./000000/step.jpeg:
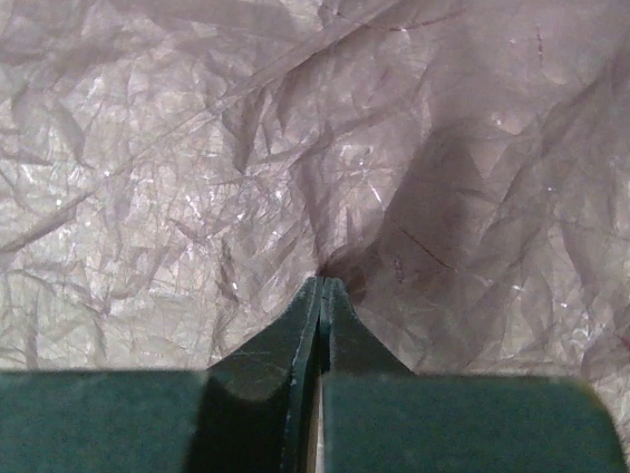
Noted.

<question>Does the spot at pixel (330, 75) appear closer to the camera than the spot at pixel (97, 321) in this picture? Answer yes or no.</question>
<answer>yes</answer>
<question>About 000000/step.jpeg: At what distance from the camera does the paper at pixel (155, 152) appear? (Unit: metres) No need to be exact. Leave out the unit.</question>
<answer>0.14</answer>
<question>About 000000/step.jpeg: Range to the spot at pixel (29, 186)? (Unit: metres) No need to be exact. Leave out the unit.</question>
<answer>0.15</answer>
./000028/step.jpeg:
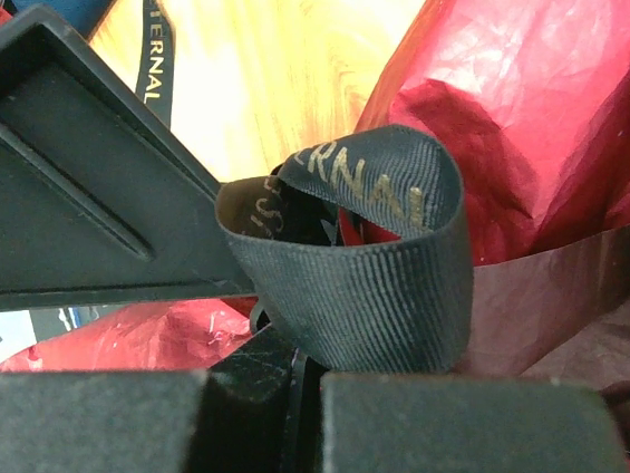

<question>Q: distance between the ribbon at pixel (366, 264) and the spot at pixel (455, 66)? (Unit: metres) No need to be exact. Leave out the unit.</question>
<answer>0.06</answer>
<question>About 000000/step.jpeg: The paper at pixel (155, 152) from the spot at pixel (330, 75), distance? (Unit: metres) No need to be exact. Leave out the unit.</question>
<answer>0.06</answer>
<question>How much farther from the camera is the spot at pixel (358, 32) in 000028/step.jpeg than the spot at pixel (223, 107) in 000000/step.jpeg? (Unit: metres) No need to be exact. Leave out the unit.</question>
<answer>0.07</answer>
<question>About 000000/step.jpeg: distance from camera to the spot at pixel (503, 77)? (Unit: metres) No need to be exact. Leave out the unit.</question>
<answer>0.12</answer>
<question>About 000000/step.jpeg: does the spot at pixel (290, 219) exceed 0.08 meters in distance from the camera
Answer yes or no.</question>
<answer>yes</answer>
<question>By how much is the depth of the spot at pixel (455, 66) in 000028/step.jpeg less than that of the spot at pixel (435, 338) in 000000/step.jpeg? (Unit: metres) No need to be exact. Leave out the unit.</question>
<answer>0.04</answer>
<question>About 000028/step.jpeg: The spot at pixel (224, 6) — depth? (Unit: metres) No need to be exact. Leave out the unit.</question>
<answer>0.24</answer>
